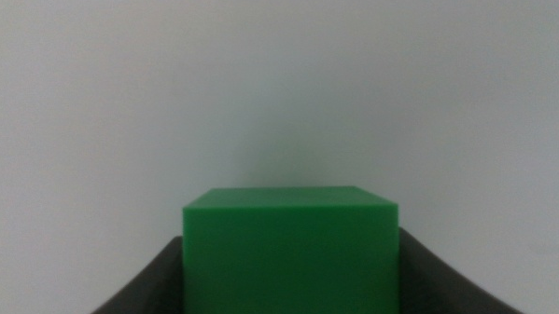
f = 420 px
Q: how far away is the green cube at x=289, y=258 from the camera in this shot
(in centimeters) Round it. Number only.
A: 10
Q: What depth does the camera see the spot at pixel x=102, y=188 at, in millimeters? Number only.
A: 164
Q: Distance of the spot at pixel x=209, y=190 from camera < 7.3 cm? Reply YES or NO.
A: NO.
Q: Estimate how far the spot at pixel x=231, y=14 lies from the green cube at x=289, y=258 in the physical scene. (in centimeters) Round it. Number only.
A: 11
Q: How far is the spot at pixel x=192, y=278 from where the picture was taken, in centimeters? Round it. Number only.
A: 10
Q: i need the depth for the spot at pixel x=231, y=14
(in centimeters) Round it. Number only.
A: 17
